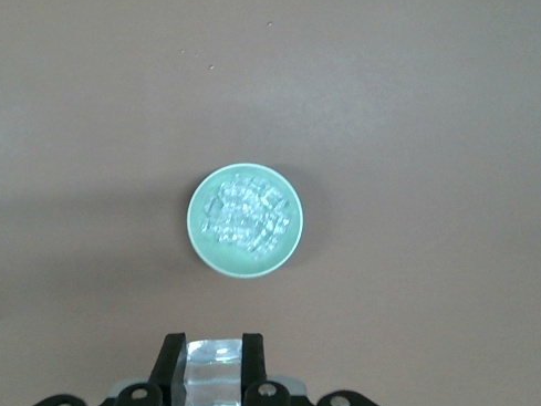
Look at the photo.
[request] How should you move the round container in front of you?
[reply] Lift slowly and keep it level
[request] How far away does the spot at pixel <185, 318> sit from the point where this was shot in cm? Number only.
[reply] 56.8
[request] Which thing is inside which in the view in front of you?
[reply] The small clear pieces are inside the pale green bowl.
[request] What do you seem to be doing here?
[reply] Probably scooping or moving small clear pieces
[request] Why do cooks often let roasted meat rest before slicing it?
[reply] So it keeps more of its juices
